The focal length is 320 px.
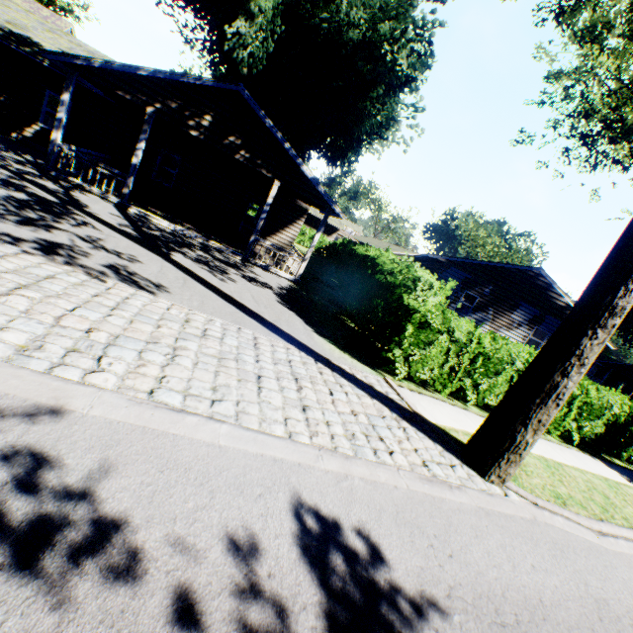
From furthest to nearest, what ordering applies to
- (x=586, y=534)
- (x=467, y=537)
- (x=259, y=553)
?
(x=586, y=534) > (x=467, y=537) > (x=259, y=553)

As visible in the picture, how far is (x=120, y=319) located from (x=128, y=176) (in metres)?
9.78

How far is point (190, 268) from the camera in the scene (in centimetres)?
914

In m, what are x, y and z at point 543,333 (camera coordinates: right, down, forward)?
(17.64, 1.34, 24.59)

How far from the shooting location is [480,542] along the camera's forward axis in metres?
4.09

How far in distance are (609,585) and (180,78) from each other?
16177 millimetres

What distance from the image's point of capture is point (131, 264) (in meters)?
7.27

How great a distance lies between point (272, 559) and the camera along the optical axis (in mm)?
2656

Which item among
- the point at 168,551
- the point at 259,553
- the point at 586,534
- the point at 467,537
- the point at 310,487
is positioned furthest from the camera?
the point at 586,534

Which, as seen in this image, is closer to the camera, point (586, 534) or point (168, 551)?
point (168, 551)

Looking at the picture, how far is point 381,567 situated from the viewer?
10.1 feet

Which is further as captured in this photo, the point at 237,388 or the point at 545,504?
the point at 545,504

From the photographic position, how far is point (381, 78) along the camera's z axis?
59.6ft

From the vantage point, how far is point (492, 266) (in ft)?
67.5

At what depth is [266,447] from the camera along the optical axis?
3.84 m

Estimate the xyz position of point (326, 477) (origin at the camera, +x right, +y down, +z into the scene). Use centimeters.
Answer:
(13, 196, 385)

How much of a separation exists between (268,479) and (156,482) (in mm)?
1122

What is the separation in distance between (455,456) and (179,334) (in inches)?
216

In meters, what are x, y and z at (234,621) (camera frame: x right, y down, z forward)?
(-0.56, 2.08, 2.16)

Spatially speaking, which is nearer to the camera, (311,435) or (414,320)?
(311,435)

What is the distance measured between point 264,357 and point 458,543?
399 centimetres

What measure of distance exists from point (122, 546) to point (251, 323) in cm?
538

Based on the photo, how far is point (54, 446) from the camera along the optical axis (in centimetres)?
266
